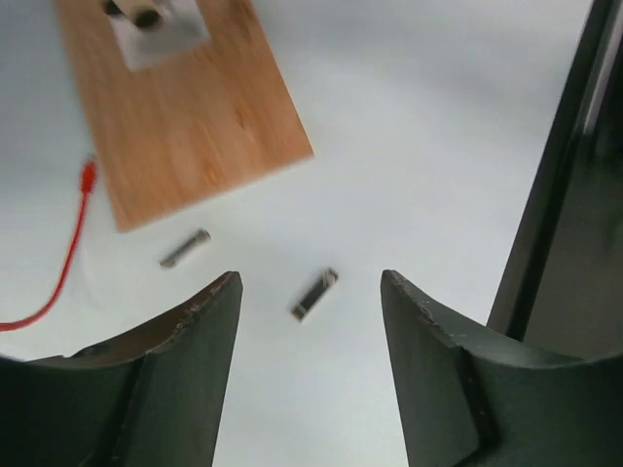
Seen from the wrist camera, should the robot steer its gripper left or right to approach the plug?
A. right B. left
B
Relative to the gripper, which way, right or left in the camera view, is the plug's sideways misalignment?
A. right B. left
B
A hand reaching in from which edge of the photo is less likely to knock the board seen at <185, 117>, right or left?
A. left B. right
B
